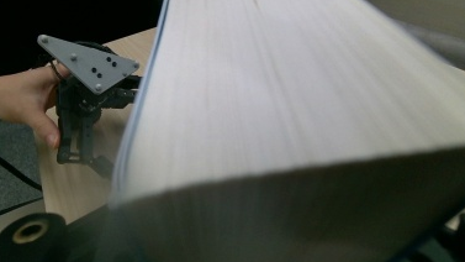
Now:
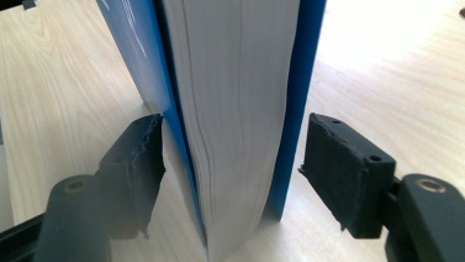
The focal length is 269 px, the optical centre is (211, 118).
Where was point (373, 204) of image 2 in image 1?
on the gripper
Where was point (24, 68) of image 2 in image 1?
hidden
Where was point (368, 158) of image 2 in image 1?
on the gripper
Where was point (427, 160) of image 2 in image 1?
out of view
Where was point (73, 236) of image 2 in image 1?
on the gripper
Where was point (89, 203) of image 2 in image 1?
on the gripper
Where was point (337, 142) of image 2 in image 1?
on the gripper
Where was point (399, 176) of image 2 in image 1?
out of view
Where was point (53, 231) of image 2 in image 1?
on the gripper
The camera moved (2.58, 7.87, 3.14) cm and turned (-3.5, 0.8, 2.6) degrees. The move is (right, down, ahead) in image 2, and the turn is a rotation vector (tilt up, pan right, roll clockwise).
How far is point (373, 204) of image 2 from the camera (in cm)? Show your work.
Same point in image 1: it moves with the camera, so can't triangulate
Depth by eye ≈ 7.5 cm
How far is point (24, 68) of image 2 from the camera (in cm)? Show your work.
Same point in image 1: hidden, so can't triangulate
Depth by eye ≈ 34.0 cm
